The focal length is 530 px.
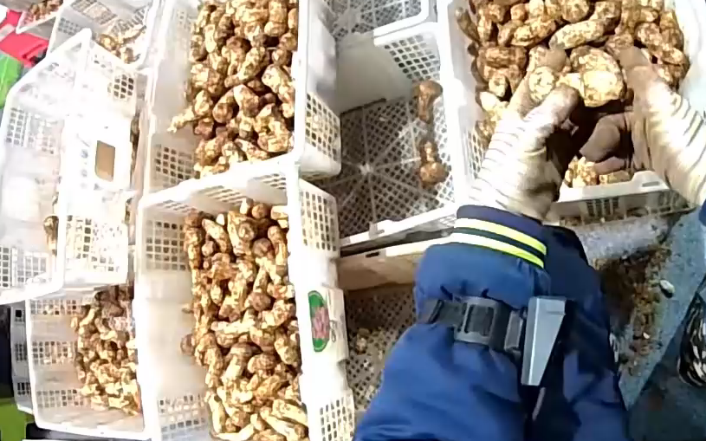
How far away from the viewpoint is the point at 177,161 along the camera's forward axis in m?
0.994

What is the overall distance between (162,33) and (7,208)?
0.506 metres

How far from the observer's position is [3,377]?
1543mm

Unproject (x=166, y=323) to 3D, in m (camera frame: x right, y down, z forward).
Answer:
(-0.342, 0.178, 0.906)

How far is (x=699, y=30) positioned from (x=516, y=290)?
463 millimetres

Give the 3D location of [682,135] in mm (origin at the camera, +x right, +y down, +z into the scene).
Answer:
(251, -71, 349)

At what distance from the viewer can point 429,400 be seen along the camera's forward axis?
35.2 cm

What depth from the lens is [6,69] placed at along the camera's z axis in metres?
1.998

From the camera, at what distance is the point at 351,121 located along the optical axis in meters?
1.128

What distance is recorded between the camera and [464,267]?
38.4 cm

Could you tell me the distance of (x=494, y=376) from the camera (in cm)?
36.4

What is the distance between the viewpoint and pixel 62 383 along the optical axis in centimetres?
113.5

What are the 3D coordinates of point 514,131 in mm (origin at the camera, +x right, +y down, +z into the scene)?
(124, -71, 395)

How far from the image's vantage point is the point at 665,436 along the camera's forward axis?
0.734 metres
